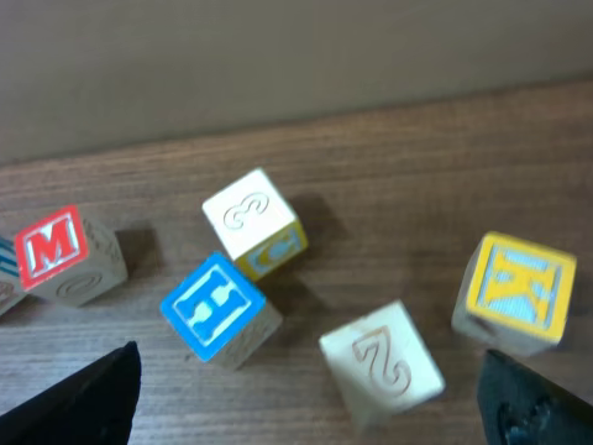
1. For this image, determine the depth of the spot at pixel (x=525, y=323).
0.127 metres
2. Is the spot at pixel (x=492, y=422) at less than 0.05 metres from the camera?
nope
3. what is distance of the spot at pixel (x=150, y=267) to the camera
0.195 metres
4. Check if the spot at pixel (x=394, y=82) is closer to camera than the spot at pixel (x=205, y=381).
nope
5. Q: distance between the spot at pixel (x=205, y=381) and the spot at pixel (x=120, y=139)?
0.148 metres
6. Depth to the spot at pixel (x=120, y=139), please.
0.235 metres
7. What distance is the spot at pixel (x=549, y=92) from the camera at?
0.201 metres
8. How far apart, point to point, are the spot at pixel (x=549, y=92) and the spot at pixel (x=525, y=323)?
0.137 metres
